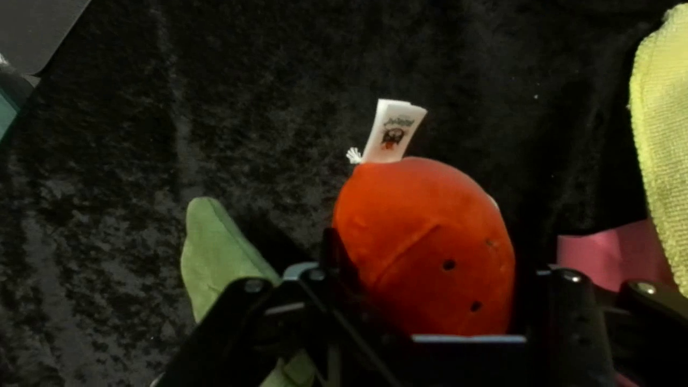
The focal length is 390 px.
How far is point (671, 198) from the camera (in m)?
0.137
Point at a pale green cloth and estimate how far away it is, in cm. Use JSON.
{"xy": [221, 239], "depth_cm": 18.1}
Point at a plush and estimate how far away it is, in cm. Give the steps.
Location: (419, 223)
Edge pixels: (344, 246), (511, 246)
Size in pixels = 511 - 344 = 167 px
Real size ≈ 5.7 cm
Distance = focal length · real size / size in pixels = 390 · 5.7 / 167 = 13.3 cm
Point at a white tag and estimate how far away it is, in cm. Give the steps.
Location: (400, 116)
Edge pixels: (372, 126), (407, 146)
Size in pixels = √((407 - 372)² + (146 - 126)²) = 40 px
Real size ≈ 1.9 cm
Distance = focal length · real size / size in pixels = 390 · 1.9 / 40 = 18.5 cm
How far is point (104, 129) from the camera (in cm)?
22.6
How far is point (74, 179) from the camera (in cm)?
23.3
